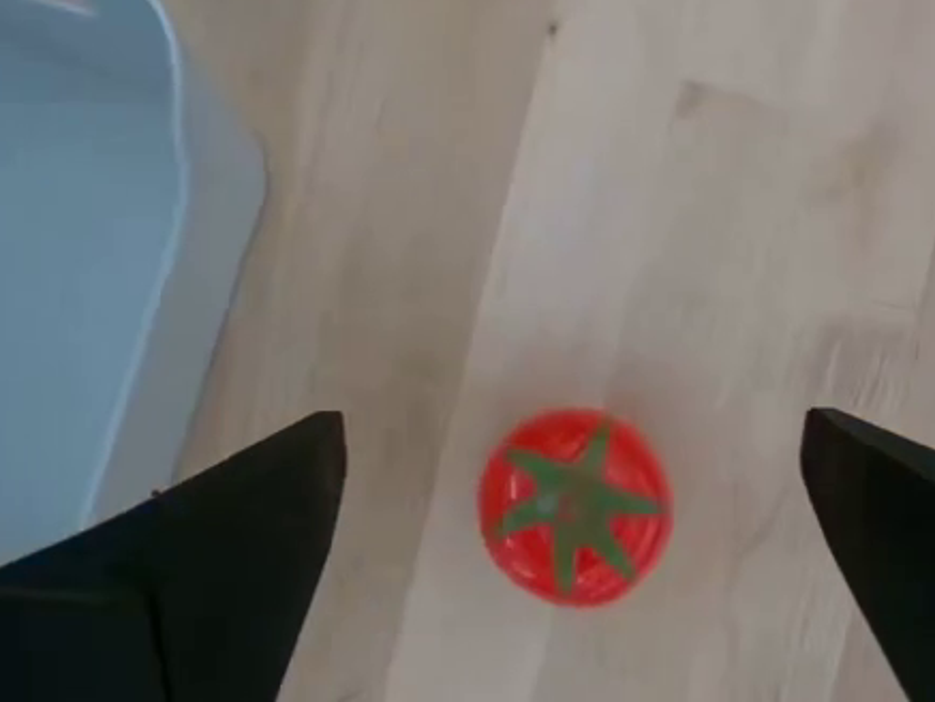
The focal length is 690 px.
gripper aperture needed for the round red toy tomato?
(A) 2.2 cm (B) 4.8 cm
B

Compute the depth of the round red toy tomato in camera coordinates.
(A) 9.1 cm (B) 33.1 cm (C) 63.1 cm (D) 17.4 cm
D

